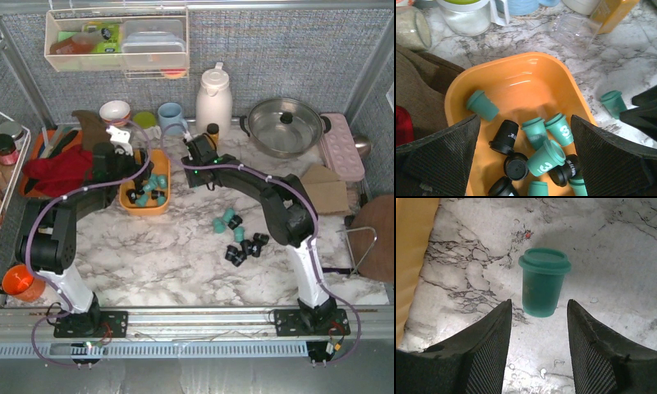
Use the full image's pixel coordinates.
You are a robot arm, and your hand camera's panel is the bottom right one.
<question>Lateral offset direction of the shallow orange-yellow plastic storage basket at column 397, row 226 relative to the TCP: left or right?</question>
<answer>left</answer>
<question>how far do the fingers have to go forward to get to the shallow orange-yellow plastic storage basket at column 397, row 226
Measure in centimetres.</question>
<answer>1.7</answer>
